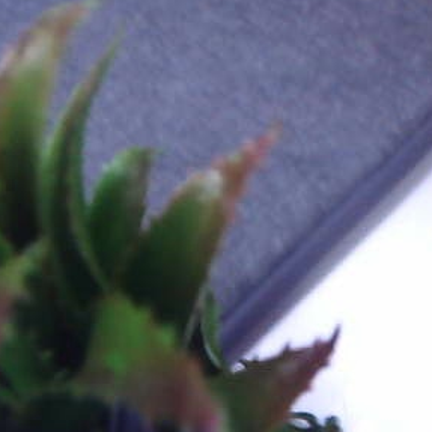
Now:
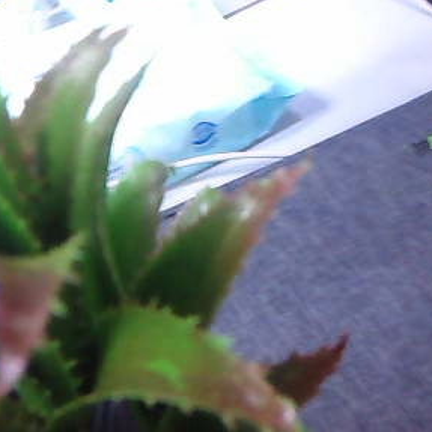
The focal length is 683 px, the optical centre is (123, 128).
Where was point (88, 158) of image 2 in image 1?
moved
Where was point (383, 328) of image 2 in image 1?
out of view
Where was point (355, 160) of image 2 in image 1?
out of view
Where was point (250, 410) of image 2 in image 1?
on the gripper
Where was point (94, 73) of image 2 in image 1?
moved
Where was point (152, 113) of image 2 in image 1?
out of view
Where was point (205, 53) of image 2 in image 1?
out of view
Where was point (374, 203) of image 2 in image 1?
out of view
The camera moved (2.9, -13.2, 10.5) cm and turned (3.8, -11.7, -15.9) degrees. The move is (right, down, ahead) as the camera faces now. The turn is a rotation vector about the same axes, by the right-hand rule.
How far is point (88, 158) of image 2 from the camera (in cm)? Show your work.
Same point in image 1: it moved, so can't triangulate
Depth: about 9.1 cm
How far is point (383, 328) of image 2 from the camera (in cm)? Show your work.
Same point in image 1: out of view, so can't triangulate
Depth: about 26.5 cm
